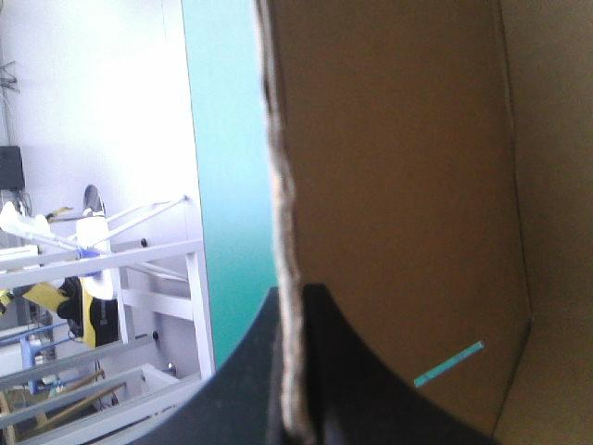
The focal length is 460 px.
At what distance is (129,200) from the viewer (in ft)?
8.104

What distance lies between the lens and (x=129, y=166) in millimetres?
2438

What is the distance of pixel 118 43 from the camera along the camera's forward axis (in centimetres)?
242.7

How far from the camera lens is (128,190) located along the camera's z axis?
8.107ft

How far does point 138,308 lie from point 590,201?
237.1 cm

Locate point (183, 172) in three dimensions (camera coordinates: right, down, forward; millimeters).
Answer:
(-481, -119, 2025)

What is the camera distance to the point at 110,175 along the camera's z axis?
264.0cm

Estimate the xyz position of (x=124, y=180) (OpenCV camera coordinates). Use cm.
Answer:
(-91.4, -10.6, 250.2)

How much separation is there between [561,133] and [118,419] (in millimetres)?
1710

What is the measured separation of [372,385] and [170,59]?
214.9 centimetres

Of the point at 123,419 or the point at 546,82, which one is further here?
the point at 123,419

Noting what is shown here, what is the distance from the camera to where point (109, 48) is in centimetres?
251.3

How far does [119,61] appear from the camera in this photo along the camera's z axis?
2.426 meters

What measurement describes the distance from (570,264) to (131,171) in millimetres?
2412

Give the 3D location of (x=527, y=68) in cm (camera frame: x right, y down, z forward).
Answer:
(12.9, -7.3, 25.5)

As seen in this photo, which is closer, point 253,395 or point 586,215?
point 253,395

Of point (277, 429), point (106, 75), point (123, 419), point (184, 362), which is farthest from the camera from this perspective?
point (106, 75)

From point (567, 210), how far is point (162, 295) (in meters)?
2.045

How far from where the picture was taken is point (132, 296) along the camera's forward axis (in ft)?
7.638

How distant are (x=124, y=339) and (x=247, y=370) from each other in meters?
2.543

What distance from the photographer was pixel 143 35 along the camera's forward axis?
2215 mm

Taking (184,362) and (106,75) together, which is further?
(106,75)

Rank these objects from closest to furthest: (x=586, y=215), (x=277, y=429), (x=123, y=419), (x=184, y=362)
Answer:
(x=277, y=429), (x=586, y=215), (x=123, y=419), (x=184, y=362)
